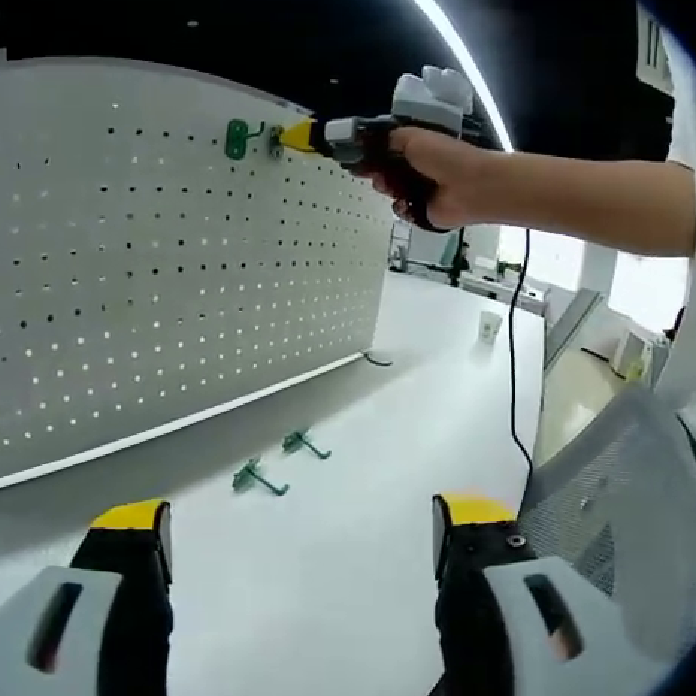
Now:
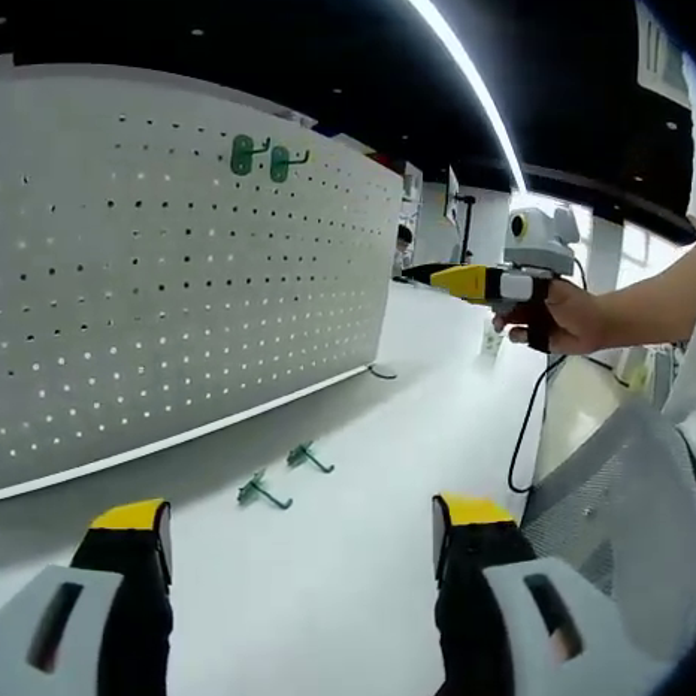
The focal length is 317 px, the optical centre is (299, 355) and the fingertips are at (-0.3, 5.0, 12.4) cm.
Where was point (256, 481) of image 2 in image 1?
[251, 467]
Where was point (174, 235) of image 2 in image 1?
[168, 219]
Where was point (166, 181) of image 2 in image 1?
[160, 165]
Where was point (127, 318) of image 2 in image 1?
[121, 302]
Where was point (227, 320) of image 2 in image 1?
[222, 304]
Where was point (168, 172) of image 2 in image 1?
[162, 156]
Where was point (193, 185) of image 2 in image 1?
[187, 170]
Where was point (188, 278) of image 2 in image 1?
[183, 262]
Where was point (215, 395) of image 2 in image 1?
[210, 380]
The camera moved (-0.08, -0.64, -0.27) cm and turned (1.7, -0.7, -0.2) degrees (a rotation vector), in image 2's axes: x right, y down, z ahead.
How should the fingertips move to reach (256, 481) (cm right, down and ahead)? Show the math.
In image 1: (251, 467)
Lens distortion: small
Without the rotation = (251, 467) rotated by (-1.7, 0.7, 0.2) degrees = (254, 477)
Disparity in y = 477 - 481 = -4 px, too small to triangulate
Depth by eye ≈ 28.8 cm
Right of the camera ≈ -4.2 cm
Down from the camera ≈ 12.3 cm
From the fingertips = (right, down, depth) - fingertips = (-4.2, 12.3, 28.8) - (-0.3, 5.0, 12.4) = (-3.9, 7.3, 16.4) cm
Between the fingers? no
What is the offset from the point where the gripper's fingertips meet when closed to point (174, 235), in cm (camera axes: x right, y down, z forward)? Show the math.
In image 1: (168, 219)
Lens distortion: too large to triangulate
Depth by eye ≈ 25.9 cm
Right of the camera ≈ -11.5 cm
Down from the camera ≈ -11.0 cm
From the fingertips = (right, down, depth) - fingertips = (-11.5, -11.0, 25.9) - (-0.3, 5.0, 12.4) = (-11.2, -16.0, 13.5) cm
Between the fingers? no
